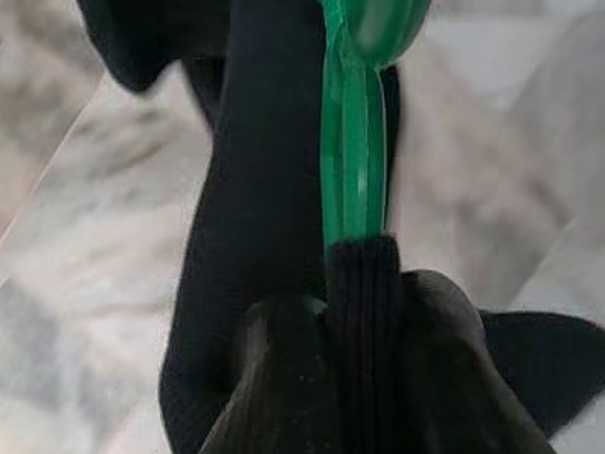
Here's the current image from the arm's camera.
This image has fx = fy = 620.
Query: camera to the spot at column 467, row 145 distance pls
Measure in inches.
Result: 31.9in.
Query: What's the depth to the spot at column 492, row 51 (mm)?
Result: 861mm.
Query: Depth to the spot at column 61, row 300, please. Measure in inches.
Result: 32.3in.
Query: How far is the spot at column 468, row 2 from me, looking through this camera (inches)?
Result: 35.4in.
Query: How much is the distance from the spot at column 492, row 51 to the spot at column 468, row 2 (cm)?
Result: 8.9cm.
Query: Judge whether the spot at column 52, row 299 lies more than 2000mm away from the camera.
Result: No.
